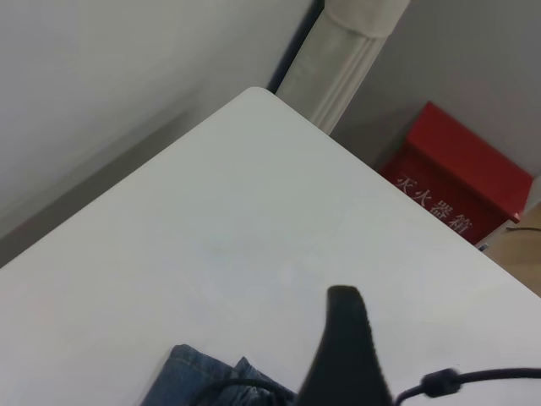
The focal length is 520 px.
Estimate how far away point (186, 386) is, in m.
0.49
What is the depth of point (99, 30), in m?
0.51
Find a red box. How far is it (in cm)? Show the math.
Location: (460, 182)
Endpoints: (405, 139), (516, 221)
Size in pixels = sqrt((516 - 405)^2 + (221 - 139)^2) = 138 px
Real size ≈ 36.8 cm
Distance = focal length * real size / size in pixels = 520 * 36.8 / 138 = 138.7 cm
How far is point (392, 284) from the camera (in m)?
0.69
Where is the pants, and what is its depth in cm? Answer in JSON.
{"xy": [190, 375], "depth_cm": 50.2}
